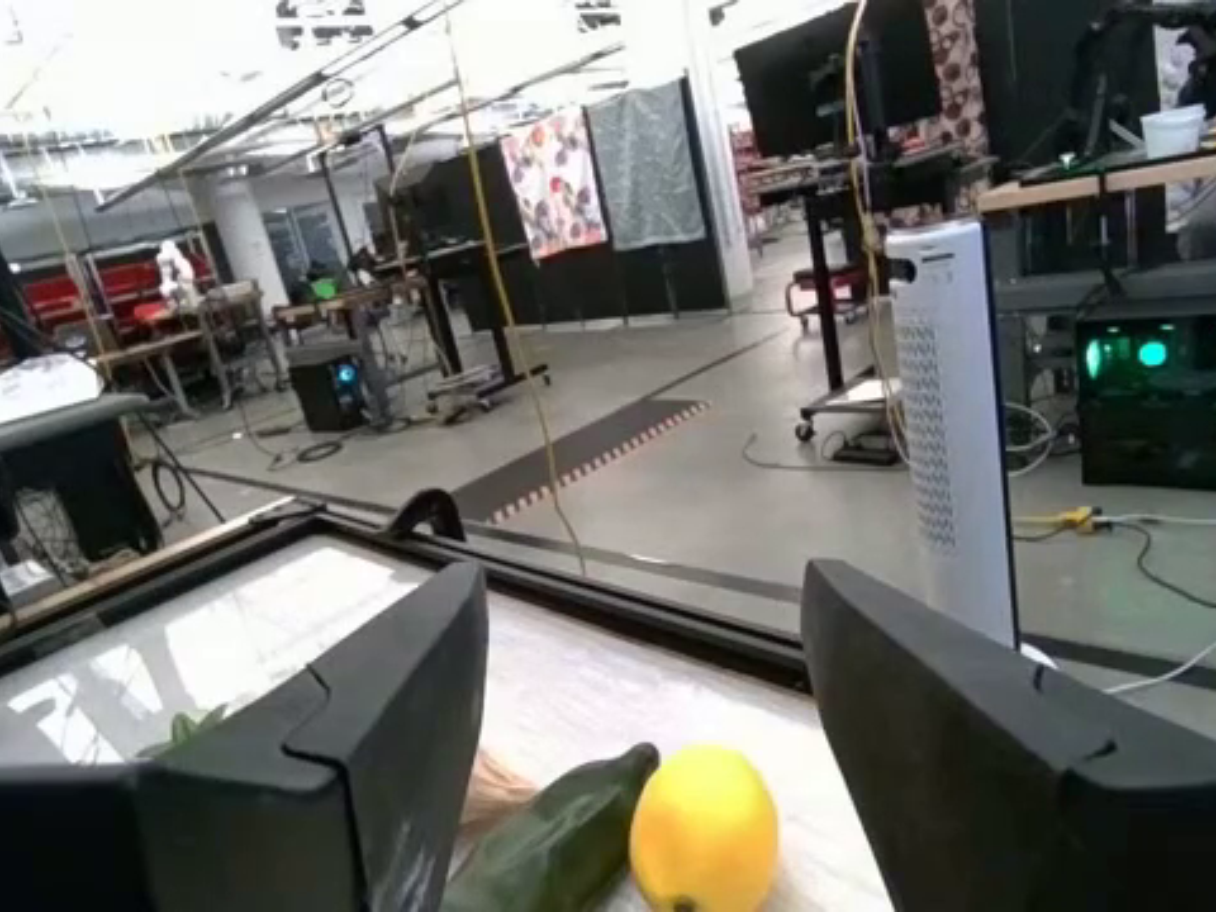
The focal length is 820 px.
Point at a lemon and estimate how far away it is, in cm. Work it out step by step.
Position in the image: (705, 829)
Endpoints: (632, 828), (779, 828)
Apparent size = 779 - 632 = 147 px
True size: about 5.0 cm
Depth = focal length * true size / apparent size = 820 * 5.0 / 147 = 27.9 cm
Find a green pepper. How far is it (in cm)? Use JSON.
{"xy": [566, 829], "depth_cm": 30.6}
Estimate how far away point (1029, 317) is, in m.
2.731
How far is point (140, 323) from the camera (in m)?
4.950
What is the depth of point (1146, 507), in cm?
219.5
